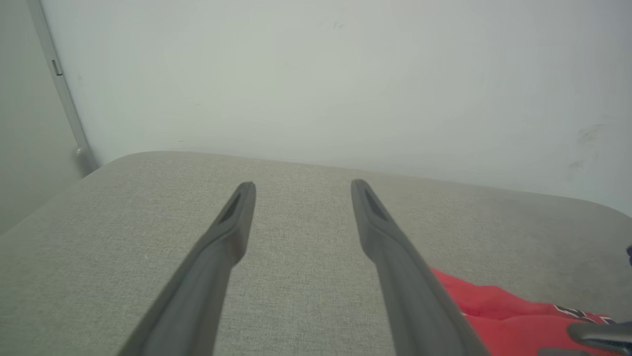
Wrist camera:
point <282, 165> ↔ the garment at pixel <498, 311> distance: 14.9 inches
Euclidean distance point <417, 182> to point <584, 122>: 22.2 inches
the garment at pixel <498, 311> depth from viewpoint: 9.0 inches
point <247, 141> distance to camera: 26.1 inches
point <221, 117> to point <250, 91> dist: 4.3 inches
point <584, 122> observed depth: 24.0 inches
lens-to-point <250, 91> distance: 23.4 inches
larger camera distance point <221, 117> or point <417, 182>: point <221, 117>
